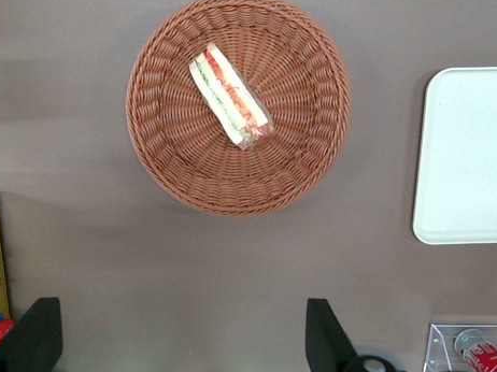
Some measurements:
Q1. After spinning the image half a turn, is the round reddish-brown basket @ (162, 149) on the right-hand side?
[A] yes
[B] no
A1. A

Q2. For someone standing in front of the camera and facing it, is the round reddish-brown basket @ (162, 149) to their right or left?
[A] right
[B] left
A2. A

